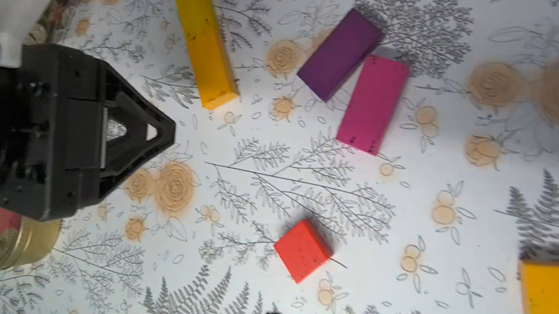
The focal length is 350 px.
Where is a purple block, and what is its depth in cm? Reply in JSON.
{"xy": [355, 36], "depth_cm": 24.9}
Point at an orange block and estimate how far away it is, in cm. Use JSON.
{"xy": [303, 250], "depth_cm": 24.6}
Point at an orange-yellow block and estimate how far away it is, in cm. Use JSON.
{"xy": [205, 43], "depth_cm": 30.3}
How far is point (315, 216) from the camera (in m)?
0.260
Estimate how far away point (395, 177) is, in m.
0.241
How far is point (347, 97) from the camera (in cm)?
26.1
